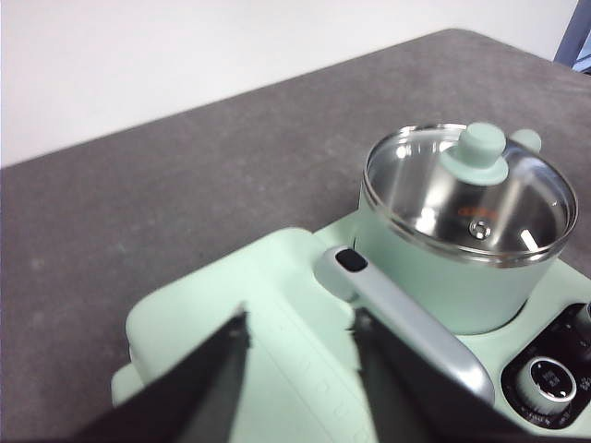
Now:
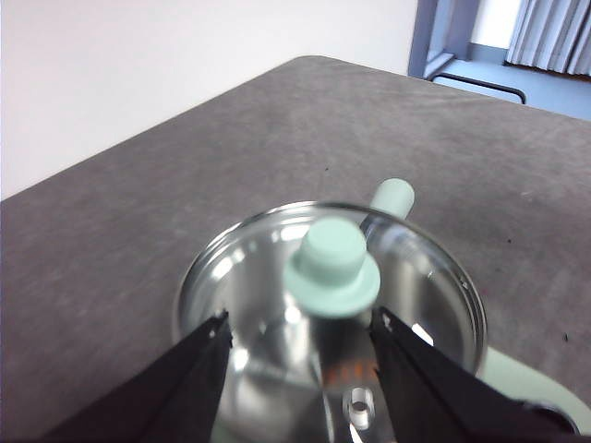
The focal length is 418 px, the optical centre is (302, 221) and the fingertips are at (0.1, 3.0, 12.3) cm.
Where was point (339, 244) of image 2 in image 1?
[489, 135]
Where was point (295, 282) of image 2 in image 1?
[450, 162]
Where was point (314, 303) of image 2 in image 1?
[461, 174]
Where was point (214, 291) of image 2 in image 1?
[389, 169]
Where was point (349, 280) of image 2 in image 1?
[487, 165]
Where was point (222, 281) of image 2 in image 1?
[395, 164]
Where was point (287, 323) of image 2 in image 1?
[427, 205]
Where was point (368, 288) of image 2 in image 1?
[499, 173]
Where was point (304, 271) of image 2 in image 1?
[456, 156]
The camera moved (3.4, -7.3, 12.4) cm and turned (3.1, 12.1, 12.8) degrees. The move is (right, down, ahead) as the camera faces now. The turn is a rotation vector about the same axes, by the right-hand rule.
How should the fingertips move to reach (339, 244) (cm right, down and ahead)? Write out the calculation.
Same point in image 1: (489, 135)
Lens distortion: small
With the camera's turn undone = (489, 135) rotated by (-3.1, -12.1, -12.8) degrees = (371, 136)
Disparity in y = 136 - 244 = -108 px
Pixels from centre = 136 - 221 = -85 px
Depth = (focal length * move down - pixels from centre * move ahead) / disparity = (418 * (-7.3) - (-85) * 12.4) / (-108) = (-3051.4 - (-1054)) / (-108) = -1997.4 / (-108) = 18.5 cm
Right of the camera = (x - centre x) * depth / focal length = (339 - 302) * 18.5 / 418 = 1.6 cm
Down from the camera = (y - centre y) * depth / focal length = (244 - 221) * 18.5 / 418 = 1.0 cm
Offset = (right, down, depth) - fingertips = (1.6, 1.0, 18.5) - (0.1, 3.0, 12.3) = (1.5, -2.0, 6.2) cm
Between the fingers? no
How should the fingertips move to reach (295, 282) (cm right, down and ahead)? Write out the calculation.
Same point in image 1: (450, 162)
Lens distortion: small
With the camera's turn undone = (450, 162) rotated by (-3.1, -12.1, -12.8) degrees = (343, 167)
Disparity in y = 167 - 282 = -115 px
Pixels from centre = 167 - 221 = -54 px
Depth = (focal length * move down - pixels from centre * move ahead) / disparity = (418 * (-7.3) - (-54) * 12.4) / (-115) = (-3051.4 - (-669.6)) / (-115) = -2381.8 / (-115) = 20.7 cm
Right of the camera = (x - centre x) * depth / focal length = (295 - 302) * 20.7 / 418 = -0.3 cm
Down from the camera = (y - centre y) * depth / focal length = (282 - 221) * 20.7 / 418 = 3.0 cm
Offset = (right, down, depth) - fingertips = (-0.3, 3.0, 20.7) - (0.1, 3.0, 12.3) = (-0.4, 0.0, 8.4) cm
Between the fingers? no
